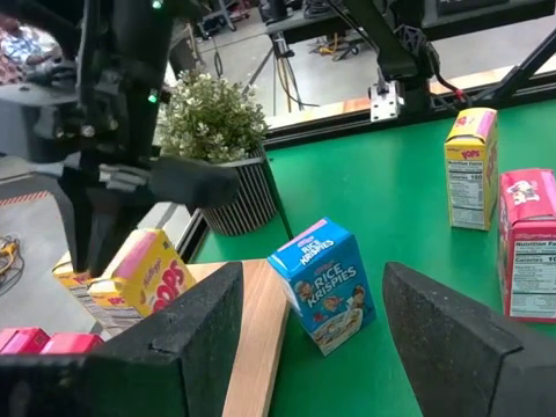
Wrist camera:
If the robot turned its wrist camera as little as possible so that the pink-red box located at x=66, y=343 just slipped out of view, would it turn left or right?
right
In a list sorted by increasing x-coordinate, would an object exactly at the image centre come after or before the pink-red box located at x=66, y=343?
after
